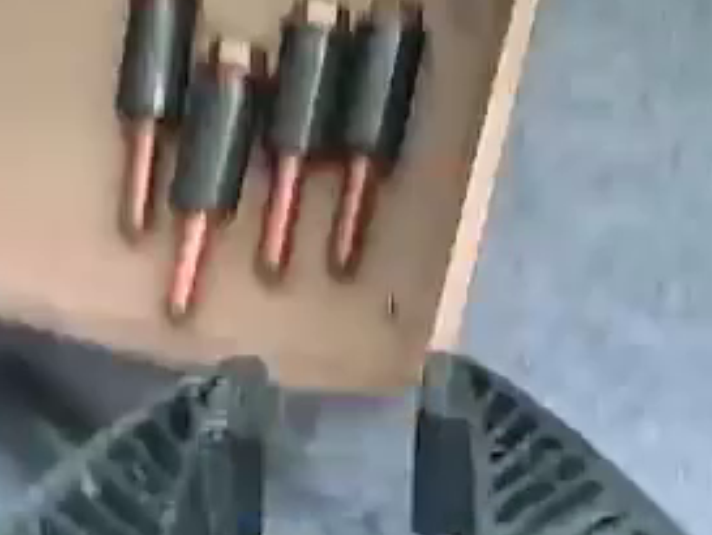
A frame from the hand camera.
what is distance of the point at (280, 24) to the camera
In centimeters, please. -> I'd estimate 32.7 cm.
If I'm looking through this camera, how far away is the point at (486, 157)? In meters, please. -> Its depth is about 0.253 m.
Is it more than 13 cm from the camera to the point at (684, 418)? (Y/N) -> Y
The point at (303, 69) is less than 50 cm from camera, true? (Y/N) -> Y
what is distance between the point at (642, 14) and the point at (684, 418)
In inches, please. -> approx 4.4 in
